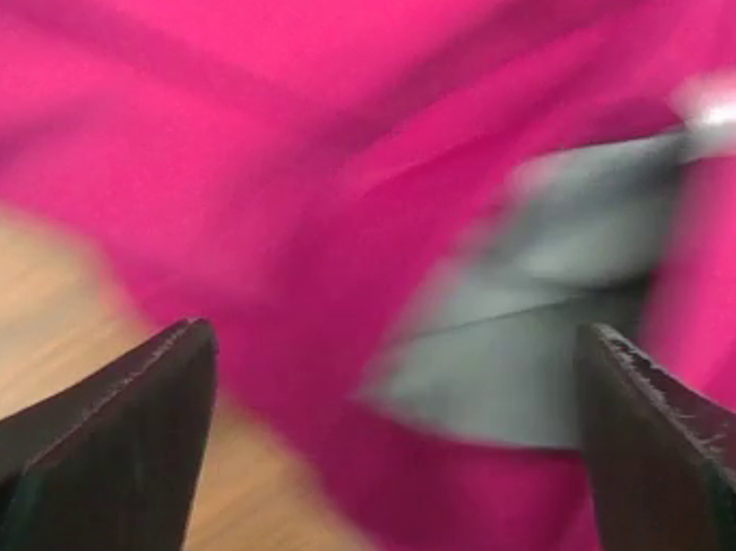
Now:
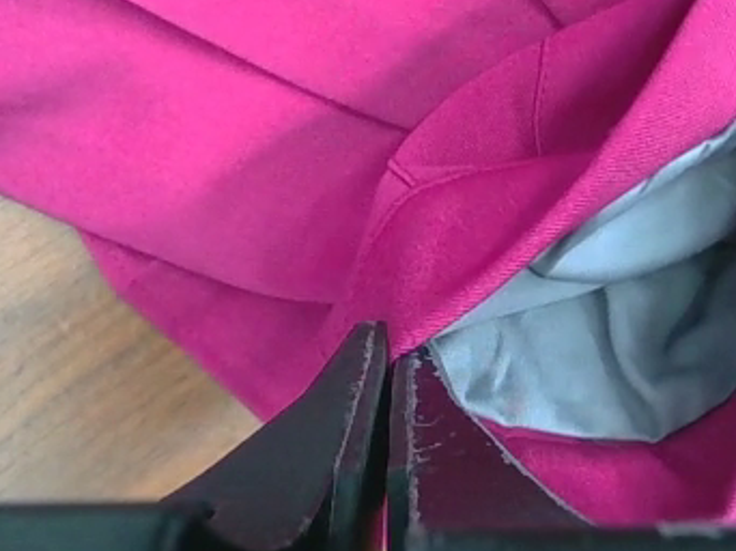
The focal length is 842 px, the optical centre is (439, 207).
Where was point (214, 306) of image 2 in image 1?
hidden
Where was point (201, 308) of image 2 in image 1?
hidden
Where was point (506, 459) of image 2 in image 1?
on the gripper
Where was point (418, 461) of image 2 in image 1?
on the gripper
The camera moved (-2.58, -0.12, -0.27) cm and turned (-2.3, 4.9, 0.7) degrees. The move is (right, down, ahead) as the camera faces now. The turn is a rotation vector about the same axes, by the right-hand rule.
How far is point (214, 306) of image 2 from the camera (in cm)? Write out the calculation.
Match in image 1: hidden, so can't triangulate
Estimated depth ≈ 22.9 cm
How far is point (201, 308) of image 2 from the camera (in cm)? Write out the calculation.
Match in image 1: hidden, so can't triangulate
Estimated depth ≈ 22.9 cm
